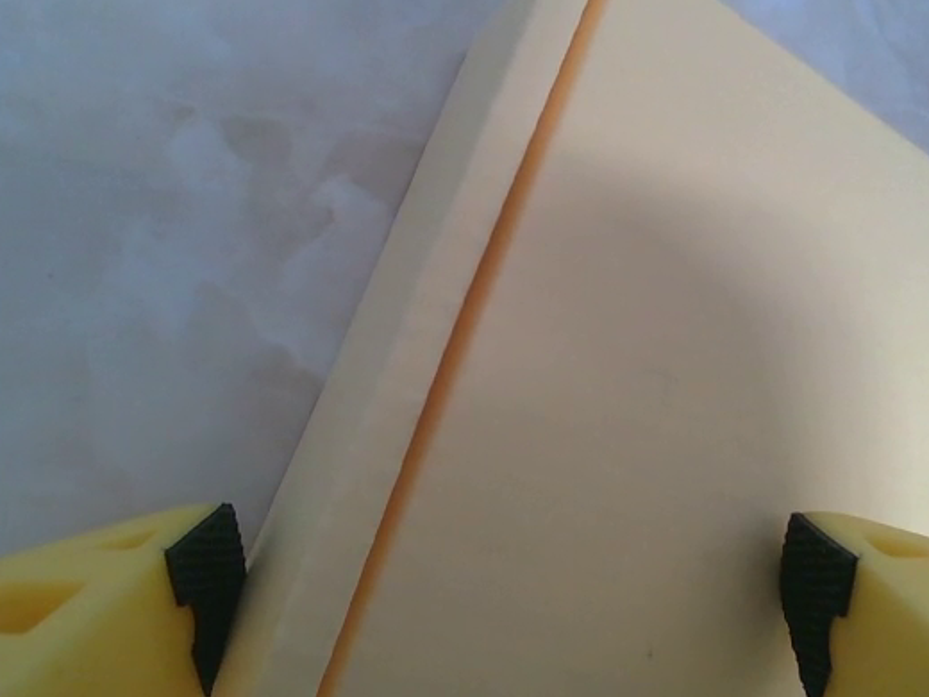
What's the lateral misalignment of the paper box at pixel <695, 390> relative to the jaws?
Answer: right 2.4 centimetres
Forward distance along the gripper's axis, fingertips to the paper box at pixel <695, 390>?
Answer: 0.7 centimetres
